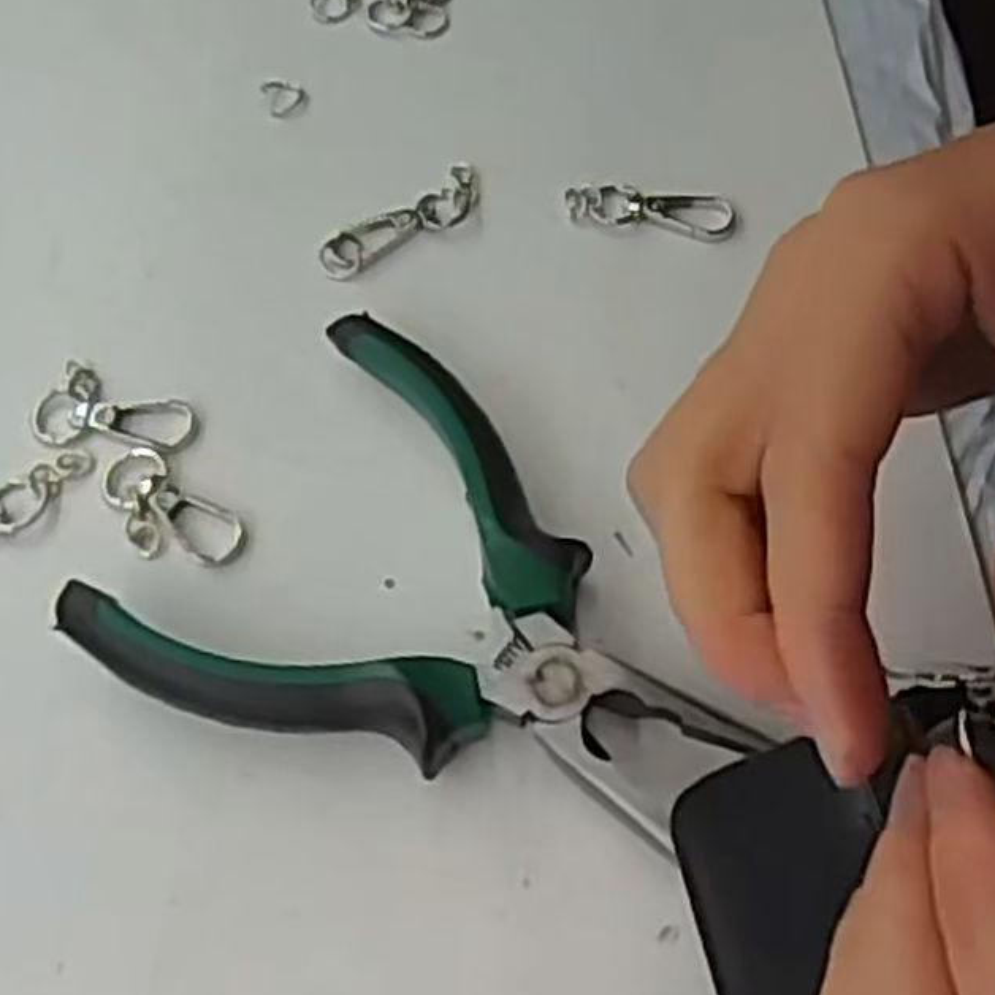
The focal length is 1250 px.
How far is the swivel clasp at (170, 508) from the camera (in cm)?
29.3
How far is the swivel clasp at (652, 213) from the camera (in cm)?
34.4
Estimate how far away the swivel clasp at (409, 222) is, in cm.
34.1
